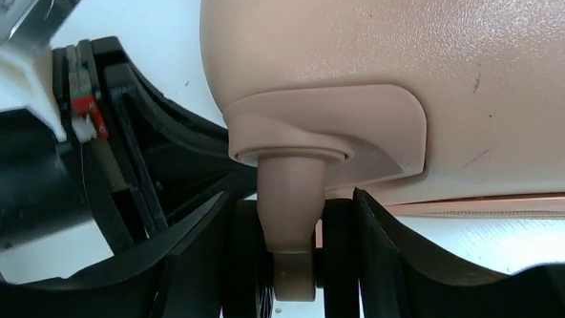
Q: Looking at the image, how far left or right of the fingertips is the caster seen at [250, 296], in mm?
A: left: 14
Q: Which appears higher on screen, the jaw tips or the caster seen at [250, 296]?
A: the jaw tips
